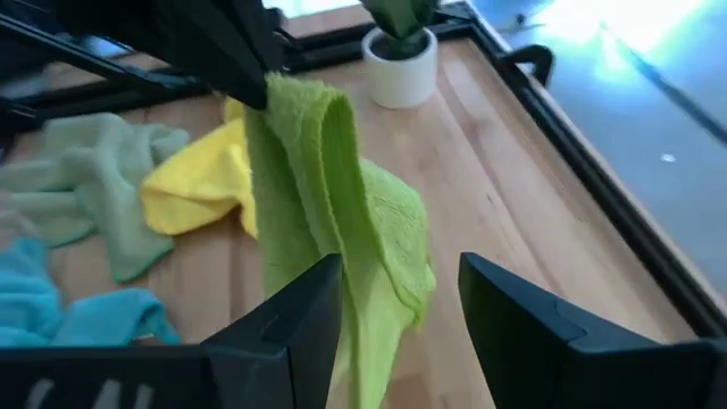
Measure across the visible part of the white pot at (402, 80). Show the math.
True span ≈ 9.7 cm
Opposite edges: (366, 68), (436, 68)
Span in the image = 436 − 366 = 70 px
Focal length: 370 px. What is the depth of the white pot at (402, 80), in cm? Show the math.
Depth = focal length × true span ÷ span in the image = 370 × 9.7 ÷ 70 = 51.3 cm
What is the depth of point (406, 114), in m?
0.51
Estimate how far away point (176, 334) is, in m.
0.35
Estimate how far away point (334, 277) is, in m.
0.09
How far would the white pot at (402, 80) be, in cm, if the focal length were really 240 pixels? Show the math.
Depth = focal length × true span ÷ span in the image = 240 × 9.7 ÷ 70 = 33.3 cm
